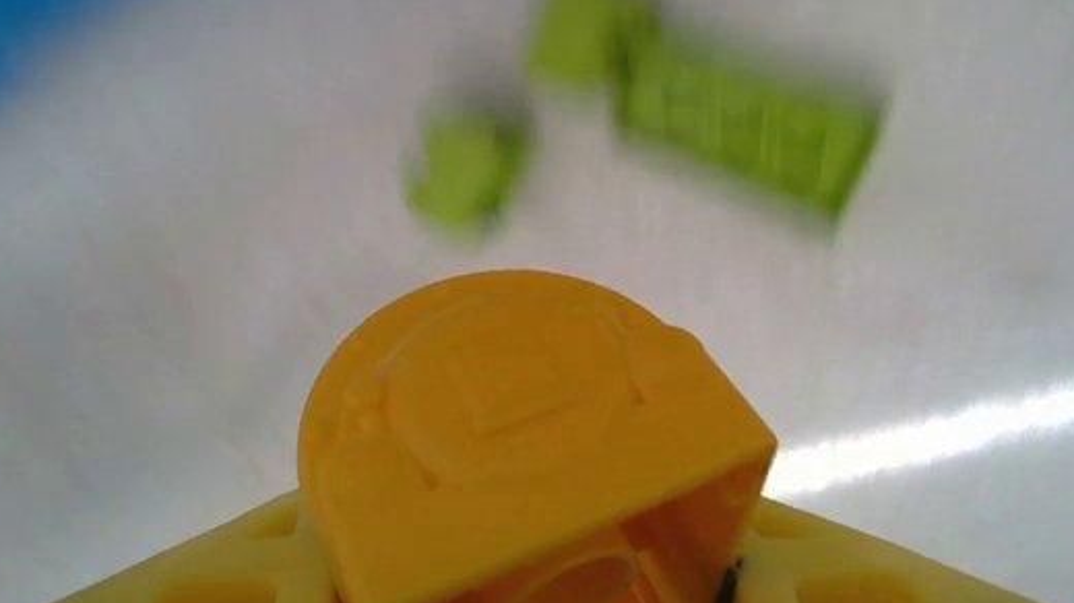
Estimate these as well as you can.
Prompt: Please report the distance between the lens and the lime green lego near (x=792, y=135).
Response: 20.3 cm

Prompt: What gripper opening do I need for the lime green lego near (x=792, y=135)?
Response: 2.9 cm

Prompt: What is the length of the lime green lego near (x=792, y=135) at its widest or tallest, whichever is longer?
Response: 6.4 cm

